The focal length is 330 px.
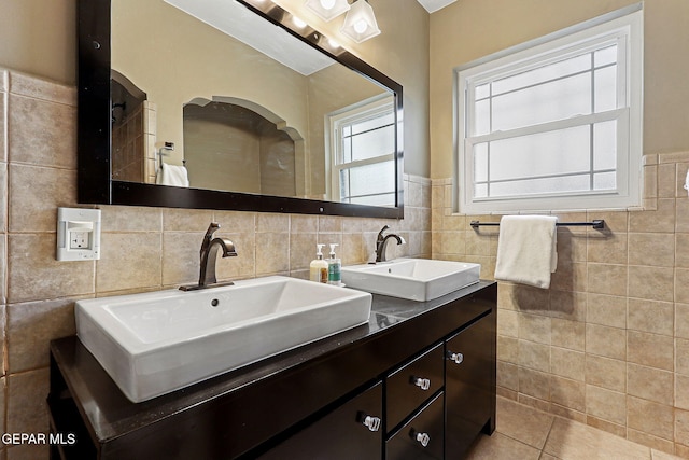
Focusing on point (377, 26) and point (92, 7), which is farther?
point (377, 26)

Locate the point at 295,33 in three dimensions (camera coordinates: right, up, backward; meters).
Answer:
(-0.20, 0.80, -1.33)

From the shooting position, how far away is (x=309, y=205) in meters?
1.35

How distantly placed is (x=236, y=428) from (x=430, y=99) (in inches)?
86.3

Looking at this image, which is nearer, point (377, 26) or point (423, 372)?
point (423, 372)

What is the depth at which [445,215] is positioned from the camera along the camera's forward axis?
2129 mm

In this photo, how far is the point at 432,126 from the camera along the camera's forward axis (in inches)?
86.2

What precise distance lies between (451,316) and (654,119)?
134cm

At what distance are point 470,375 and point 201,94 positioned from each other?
1.43 m

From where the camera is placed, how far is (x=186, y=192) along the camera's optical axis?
989 millimetres

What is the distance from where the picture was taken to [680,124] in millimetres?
1413

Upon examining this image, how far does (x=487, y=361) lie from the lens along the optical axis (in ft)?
4.77

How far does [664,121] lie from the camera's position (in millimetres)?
1446

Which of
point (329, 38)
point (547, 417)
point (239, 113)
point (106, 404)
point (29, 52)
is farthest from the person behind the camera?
point (547, 417)

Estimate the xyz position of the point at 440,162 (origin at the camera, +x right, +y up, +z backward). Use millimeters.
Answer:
(637, 449, -2156)

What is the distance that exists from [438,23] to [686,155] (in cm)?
155

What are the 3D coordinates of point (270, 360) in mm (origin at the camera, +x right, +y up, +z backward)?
(-144, -255, -637)

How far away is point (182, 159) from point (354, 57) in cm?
103

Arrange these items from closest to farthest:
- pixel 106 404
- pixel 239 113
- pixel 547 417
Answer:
1. pixel 106 404
2. pixel 239 113
3. pixel 547 417

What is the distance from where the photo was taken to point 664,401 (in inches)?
57.4

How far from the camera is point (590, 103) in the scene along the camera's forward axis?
173 centimetres

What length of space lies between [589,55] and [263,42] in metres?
1.71

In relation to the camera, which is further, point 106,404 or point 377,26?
point 377,26
